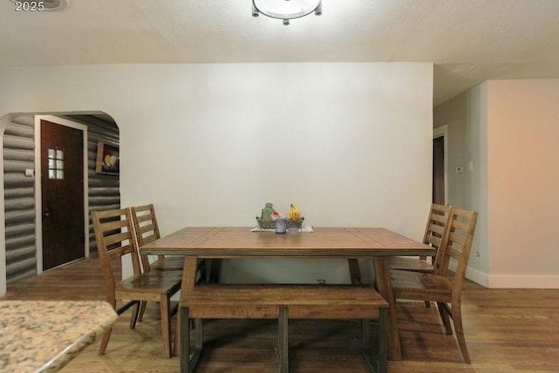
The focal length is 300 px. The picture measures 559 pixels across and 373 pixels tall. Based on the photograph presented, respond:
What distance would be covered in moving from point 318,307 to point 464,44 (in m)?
2.32

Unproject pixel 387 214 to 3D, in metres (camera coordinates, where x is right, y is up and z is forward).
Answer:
(0.99, -0.26, 2.80)

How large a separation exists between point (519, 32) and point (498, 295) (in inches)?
92.3

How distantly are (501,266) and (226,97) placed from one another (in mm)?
3330

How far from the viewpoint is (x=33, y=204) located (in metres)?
3.38

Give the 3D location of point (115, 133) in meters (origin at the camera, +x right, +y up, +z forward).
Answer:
(-2.83, 0.91, 5.00)

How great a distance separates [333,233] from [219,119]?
4.75 ft

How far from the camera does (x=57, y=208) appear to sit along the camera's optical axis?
373 centimetres

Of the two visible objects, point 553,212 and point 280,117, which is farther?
point 553,212

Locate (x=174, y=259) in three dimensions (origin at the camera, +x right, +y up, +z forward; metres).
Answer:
(-0.91, -0.63, 2.50)

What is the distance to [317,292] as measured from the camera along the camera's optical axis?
5.84ft

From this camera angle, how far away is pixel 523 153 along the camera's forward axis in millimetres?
3271

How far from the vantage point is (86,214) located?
4240mm

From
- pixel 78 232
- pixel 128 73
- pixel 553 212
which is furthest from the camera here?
pixel 78 232

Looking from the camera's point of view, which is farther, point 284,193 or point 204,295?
point 284,193

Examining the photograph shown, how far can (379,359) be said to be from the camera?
1648mm

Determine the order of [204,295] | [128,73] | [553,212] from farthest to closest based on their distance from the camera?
[553,212]
[128,73]
[204,295]

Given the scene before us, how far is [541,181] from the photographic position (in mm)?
3267

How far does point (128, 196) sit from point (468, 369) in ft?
9.55

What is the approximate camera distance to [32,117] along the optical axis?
11.2 ft

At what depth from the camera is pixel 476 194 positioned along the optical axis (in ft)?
11.3

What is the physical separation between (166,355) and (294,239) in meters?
1.11
